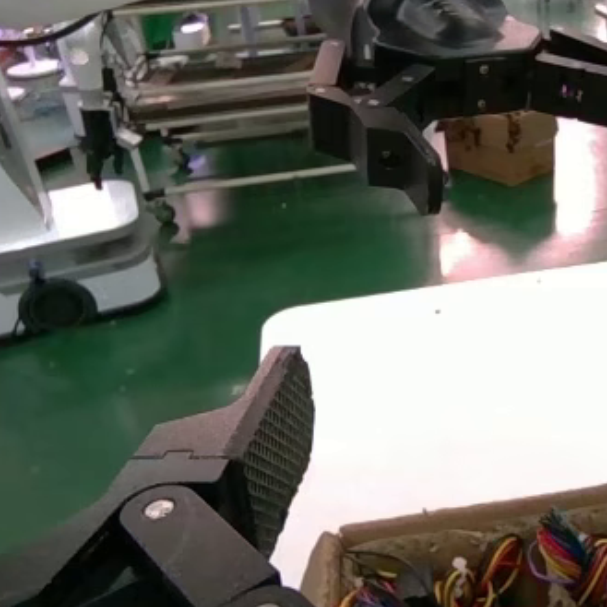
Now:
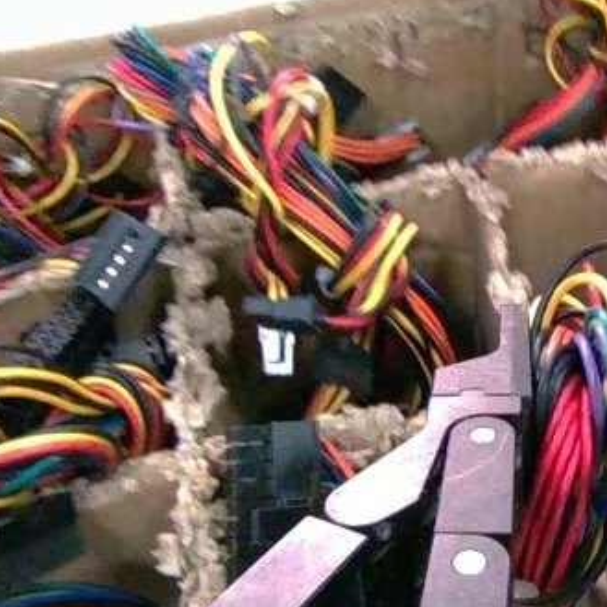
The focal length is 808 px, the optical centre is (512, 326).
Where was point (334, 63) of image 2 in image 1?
out of view
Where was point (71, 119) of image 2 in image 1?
[494, 563]
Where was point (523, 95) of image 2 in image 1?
out of view
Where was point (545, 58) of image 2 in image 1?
out of view
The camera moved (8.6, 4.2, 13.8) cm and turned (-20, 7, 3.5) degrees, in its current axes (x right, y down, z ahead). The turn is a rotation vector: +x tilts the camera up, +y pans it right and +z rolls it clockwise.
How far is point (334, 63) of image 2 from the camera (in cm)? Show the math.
Same point in image 1: out of view, so can't triangulate
Depth by eye ≈ 27.6 cm
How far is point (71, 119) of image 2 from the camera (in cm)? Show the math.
Same point in image 1: (494, 563)
Lens distortion: small
Without the rotation = (494, 563) rotated by (20, -7, -3.5) degrees = (402, 279)
Disparity in x = 402 − 71 = 331 px
Pixels from centre = 402 − 512 = -110 px
Depth = (focal length × move right − pixels from centre × move ahead) ÷ disparity = (808 × 8.6 − (-110) × 13.8) ÷ 331 = (6948.8 − (-1518)) ÷ 331 = 8466.8 ÷ 331 = 25.6 cm
